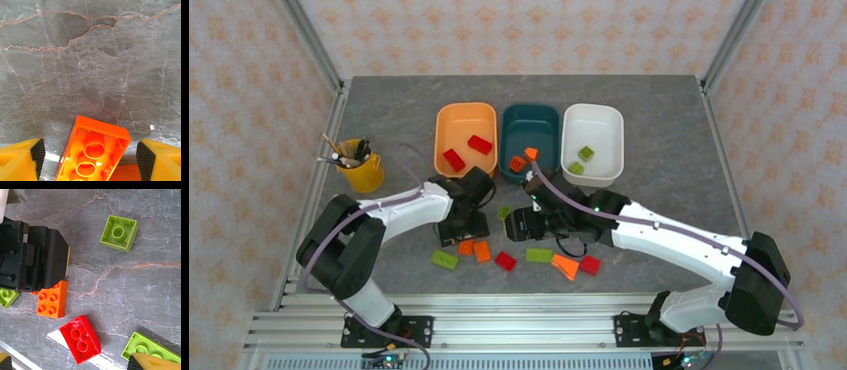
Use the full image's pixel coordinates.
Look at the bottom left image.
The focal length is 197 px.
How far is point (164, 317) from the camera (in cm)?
20.9
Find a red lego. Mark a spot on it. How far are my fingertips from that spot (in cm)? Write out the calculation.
Where the fingertips would meet: pixel (69, 361), depth ≈ 9.3 cm
Red lego: pixel (80, 339), depth ≈ 23.1 cm
Forward = object depth − fingertip depth = 23.1 − 9.3 = 13.8 cm
Right of the fingertips ≈ 1.3 cm
Down from the fingertips ≈ 2.5 cm
Total distance = √(forward² + right² + down²) = √(13.8² + 1.3² + 2.5²) = 14.1 cm
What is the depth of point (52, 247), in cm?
18.8
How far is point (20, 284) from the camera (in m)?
0.17
